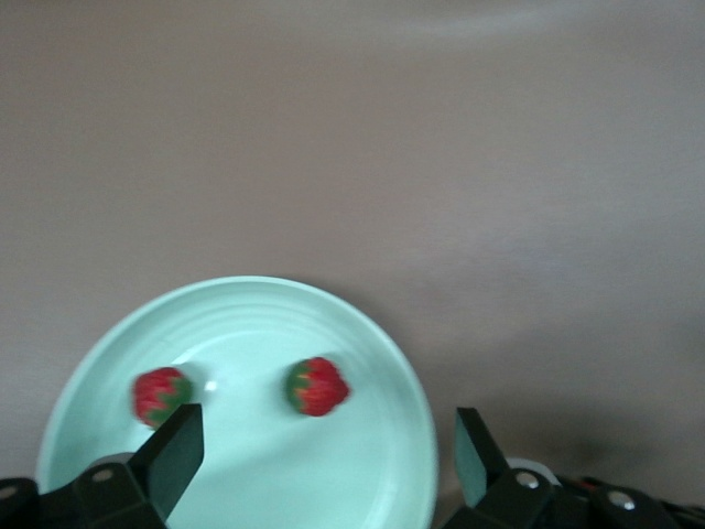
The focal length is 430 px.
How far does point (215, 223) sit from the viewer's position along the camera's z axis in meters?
0.261

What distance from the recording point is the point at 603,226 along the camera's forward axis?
28.9 centimetres

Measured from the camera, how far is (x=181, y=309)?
0.769ft

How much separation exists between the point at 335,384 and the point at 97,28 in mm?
268

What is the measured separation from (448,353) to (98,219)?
227mm

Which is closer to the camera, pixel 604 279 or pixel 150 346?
pixel 150 346

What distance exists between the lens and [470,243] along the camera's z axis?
0.908 ft

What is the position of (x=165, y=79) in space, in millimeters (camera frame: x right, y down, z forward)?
(-121, -121, 271)

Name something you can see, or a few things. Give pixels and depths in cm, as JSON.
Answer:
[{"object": "plate", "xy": [253, 331], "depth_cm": 24.9}]

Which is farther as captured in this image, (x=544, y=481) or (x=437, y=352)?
(x=437, y=352)

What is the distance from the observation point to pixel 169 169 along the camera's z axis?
26.2cm

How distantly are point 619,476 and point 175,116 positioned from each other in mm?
359

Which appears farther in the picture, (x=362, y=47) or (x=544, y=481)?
(x=362, y=47)

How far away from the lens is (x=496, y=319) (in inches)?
10.67

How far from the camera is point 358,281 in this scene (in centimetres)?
26.5

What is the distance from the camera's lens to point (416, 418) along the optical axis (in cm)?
23.3

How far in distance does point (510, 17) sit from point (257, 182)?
0.718 feet

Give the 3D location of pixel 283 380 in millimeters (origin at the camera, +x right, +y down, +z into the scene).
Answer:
(-42, 65, 247)
